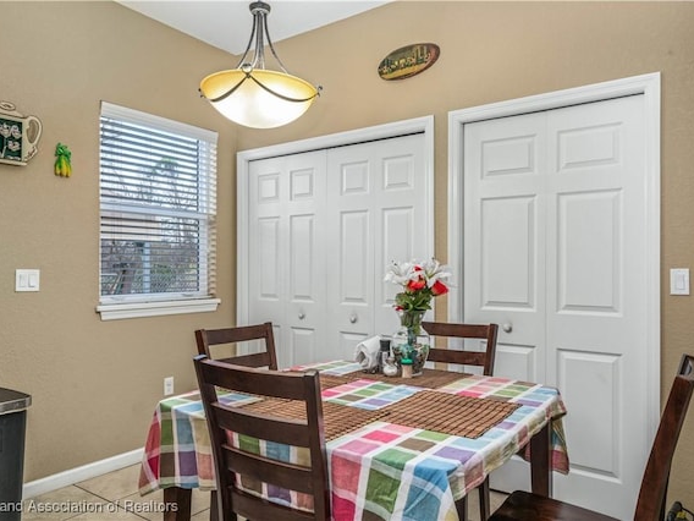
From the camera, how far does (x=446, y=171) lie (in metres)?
2.96

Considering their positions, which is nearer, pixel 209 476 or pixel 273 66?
pixel 209 476

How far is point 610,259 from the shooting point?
97.5 inches

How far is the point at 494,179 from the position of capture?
282cm

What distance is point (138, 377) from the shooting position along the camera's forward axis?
129 inches

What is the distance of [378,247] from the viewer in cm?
326

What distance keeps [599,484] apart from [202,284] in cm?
277

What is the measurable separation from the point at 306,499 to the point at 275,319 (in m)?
2.51

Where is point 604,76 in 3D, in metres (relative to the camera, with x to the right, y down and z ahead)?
(1.25, -0.89, 2.48)

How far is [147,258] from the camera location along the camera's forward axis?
3.37m

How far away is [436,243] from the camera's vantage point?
2.98 meters

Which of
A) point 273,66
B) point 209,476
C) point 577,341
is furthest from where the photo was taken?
point 273,66

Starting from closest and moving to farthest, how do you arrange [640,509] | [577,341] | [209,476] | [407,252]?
[640,509], [209,476], [577,341], [407,252]

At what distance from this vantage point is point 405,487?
44.9 inches

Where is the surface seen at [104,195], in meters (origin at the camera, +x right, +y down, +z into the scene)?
(-1.47, -0.40, 3.11)

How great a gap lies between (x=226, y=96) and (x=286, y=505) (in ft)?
5.18

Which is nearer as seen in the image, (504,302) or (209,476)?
(209,476)

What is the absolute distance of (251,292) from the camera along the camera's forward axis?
3.91m

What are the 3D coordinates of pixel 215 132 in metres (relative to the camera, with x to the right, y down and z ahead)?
(-0.97, -0.94, 3.78)

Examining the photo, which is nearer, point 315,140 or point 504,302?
point 504,302

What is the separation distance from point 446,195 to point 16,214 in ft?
7.61

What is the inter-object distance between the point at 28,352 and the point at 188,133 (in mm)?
1728

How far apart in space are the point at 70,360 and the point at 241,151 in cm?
191
